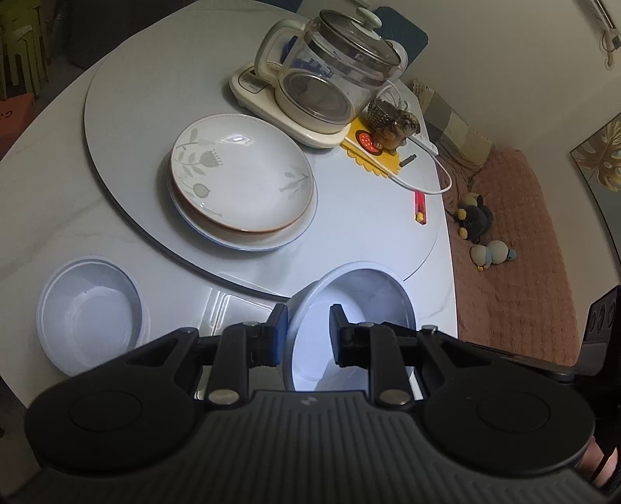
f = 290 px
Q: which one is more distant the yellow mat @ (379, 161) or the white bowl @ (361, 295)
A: The yellow mat.
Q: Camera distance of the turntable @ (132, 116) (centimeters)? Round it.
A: 35 centimeters.
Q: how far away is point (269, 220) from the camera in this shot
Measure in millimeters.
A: 344 millimeters.
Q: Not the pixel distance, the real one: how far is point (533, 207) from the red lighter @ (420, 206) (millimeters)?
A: 1369 millimeters.
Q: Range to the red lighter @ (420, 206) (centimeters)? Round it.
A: 59 centimeters.
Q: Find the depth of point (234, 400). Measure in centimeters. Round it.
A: 6 centimeters.
